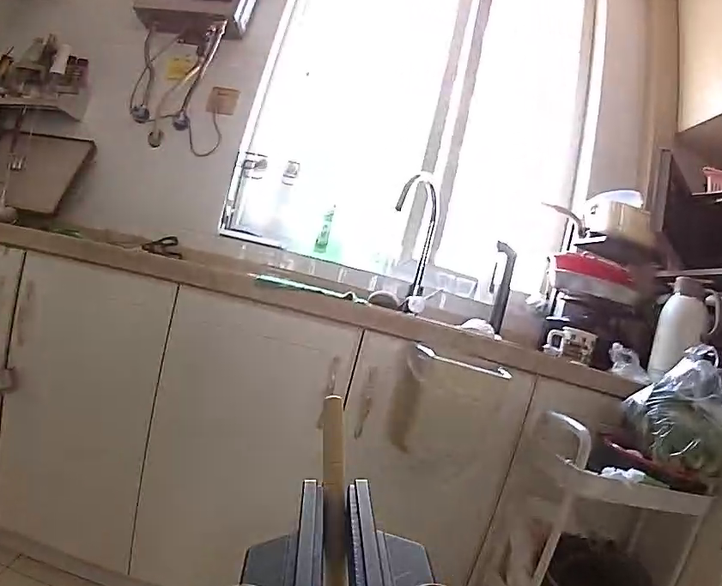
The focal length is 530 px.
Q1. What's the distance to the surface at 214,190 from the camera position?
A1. 1527mm

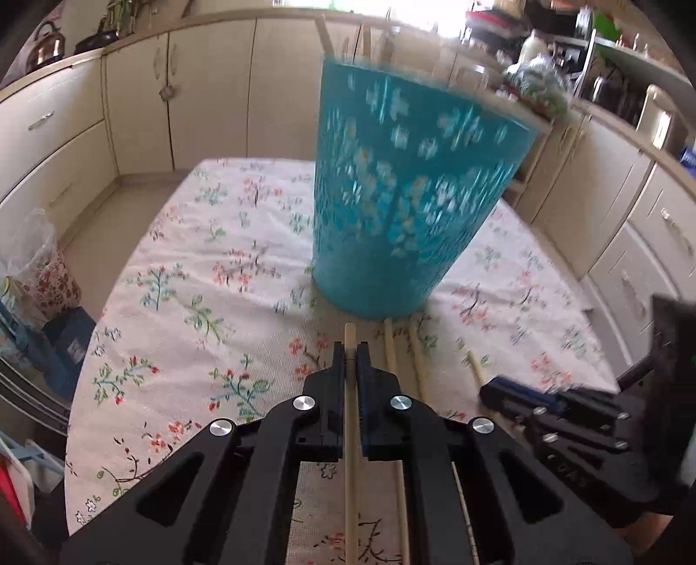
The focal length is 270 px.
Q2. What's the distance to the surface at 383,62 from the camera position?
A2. 680mm

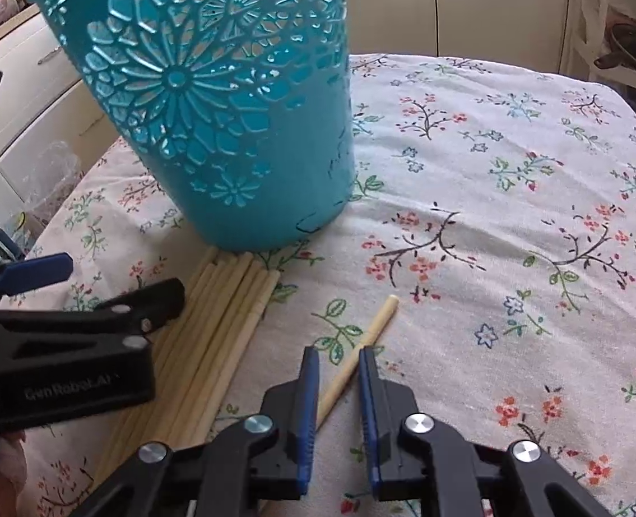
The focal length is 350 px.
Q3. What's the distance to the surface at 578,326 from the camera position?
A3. 111mm

